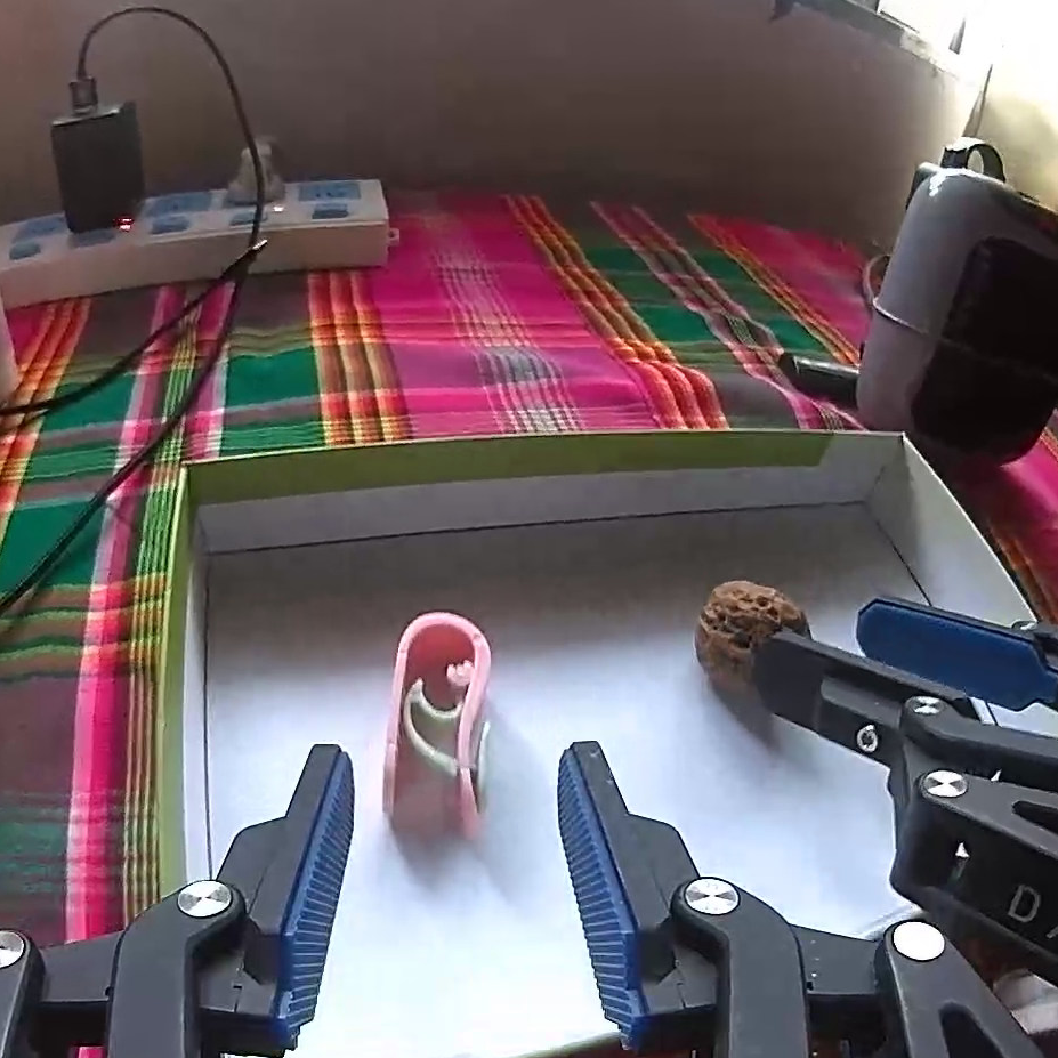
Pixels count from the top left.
Input: How far should the jaws open to grab the pink clip near (444, 655)?
Output: 2.1 cm
Input: What is the depth value of the white power strip near (324, 223)?
1. 8.2 cm
2. 16.0 cm
3. 60.7 cm
4. 31.2 cm
Output: 4. 31.2 cm
Input: Which has the larger depth value, the black charger near (96, 140) or the pink clip near (444, 655)?
1. the black charger
2. the pink clip
Output: 1. the black charger
Input: Report the longest visible dimension of the pink clip near (444, 655).
1. 9.9 cm
2. 5.2 cm
Output: 2. 5.2 cm
